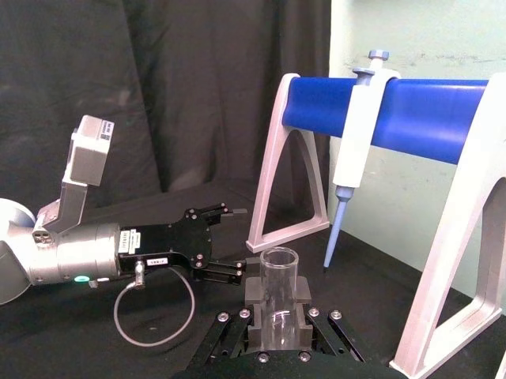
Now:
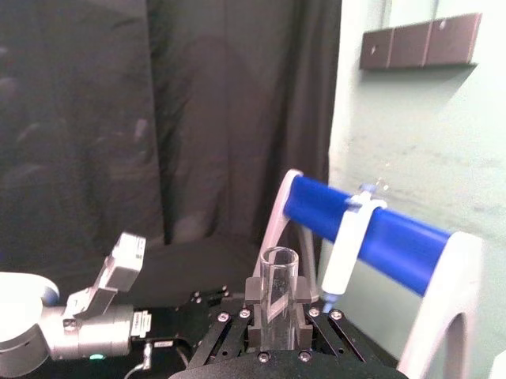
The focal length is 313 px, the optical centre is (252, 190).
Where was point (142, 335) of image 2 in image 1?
[131, 252]
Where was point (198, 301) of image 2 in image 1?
[194, 217]
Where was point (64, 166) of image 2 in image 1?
[38, 108]
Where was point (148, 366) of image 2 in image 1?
[141, 283]
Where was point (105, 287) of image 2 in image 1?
[71, 180]
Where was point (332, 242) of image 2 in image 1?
[340, 135]
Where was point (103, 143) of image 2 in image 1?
[79, 80]
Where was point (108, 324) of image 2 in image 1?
[90, 241]
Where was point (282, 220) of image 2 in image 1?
[282, 133]
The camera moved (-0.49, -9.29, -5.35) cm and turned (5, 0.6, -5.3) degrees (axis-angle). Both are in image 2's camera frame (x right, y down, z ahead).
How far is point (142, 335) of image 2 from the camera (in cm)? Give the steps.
Match in image 1: (131, 252)
Lens distortion: small
Corrected for the turn = (131, 252) rotated by (-5, -0.6, 5.3) degrees = (118, 269)
Disparity in y = 269 - 335 = -66 px
Pixels from centre = 269 - 190 = 79 px
Depth = (focal length · move down - pixels from centre · move ahead) / disparity = (313 · (-9.29) - 79 · (-5.35)) / (-66) = (-2907.77 - (-422.65)) / (-66) = -2485.12 / (-66) = 37.7 cm
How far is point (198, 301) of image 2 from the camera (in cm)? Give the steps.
Match in image 1: (194, 217)
Lens distortion: small
Corrected for the turn = (194, 217) rotated by (-5, -0.6, 5.3) degrees = (186, 239)
Disparity in y = 239 - 301 = -62 px
Pixels from centre = 239 - 190 = 49 px
Depth = (focal length · move down - pixels from centre · move ahead) / disparity = (313 · (-9.29) - 49 · (-5.35)) / (-62) = (-2907.77 - (-262.15)) / (-62) = -2645.62 / (-62) = 42.7 cm
